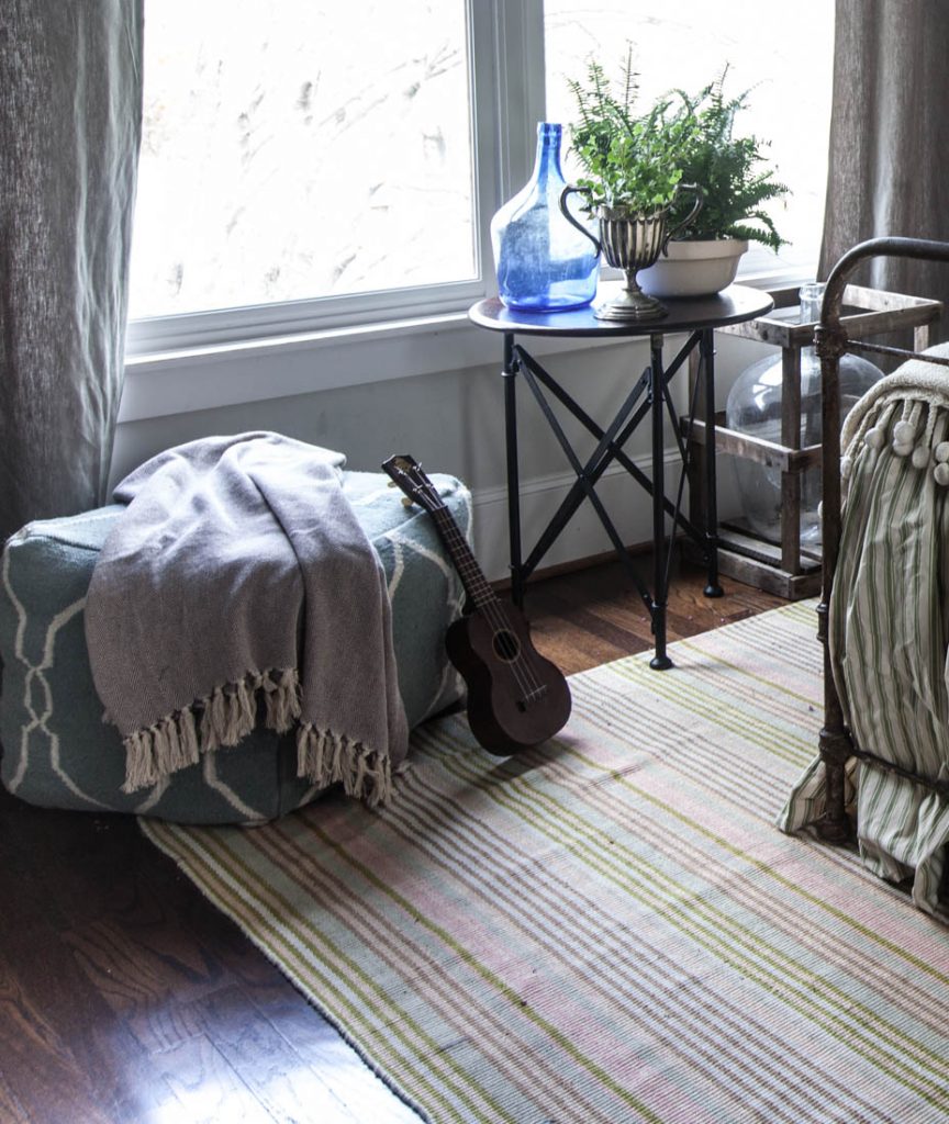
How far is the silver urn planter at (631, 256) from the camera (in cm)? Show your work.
Endpoints: (559, 207), (700, 207)
True size ≈ 24.8 cm
Size in the image = 700 - 559 = 141 px
Focal length ≈ 1380 px
Distance = focal length × true size / size in the image = 1380 × 24.8 / 141 = 242.7 cm
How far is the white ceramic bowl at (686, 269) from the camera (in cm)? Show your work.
Endpoints: (639, 274), (738, 271)
True size ≈ 18.8 cm
Size in the image = √((738 - 639)² + (274 - 271)²) = 99 px
Distance = focal length × true size / size in the image = 1380 × 18.8 / 99 = 262.1 cm
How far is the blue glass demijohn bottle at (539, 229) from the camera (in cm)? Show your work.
Endpoints: (540, 122), (564, 311)
True size ≈ 34.9 cm
Size in the image = √((564 - 540)² + (311 - 122)²) = 191 px
Distance = focal length × true size / size in the image = 1380 × 34.9 / 191 = 252.2 cm
